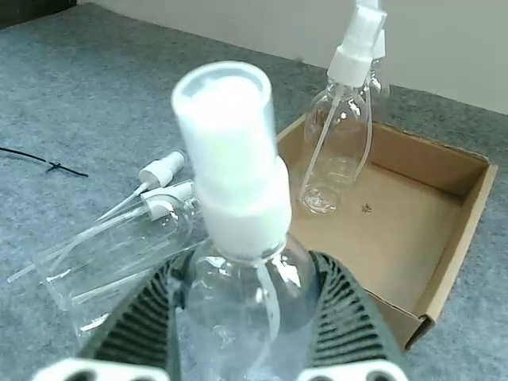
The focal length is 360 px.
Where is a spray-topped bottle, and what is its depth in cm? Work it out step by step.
Position in the image: (336, 154)
Edge pixels: (311, 105), (369, 113)
Size in pixels = sqrt((369 - 311)^2 + (113 - 105)^2) = 59 px
Real size ≈ 4.0 cm
Depth = focal length * real size / size in pixels = 360 * 4.0 / 59 = 24.4 cm
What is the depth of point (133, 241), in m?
0.262
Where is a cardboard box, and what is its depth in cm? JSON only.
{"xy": [401, 233], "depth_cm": 26.8}
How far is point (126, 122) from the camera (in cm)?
37.7
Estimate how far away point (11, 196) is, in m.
0.297
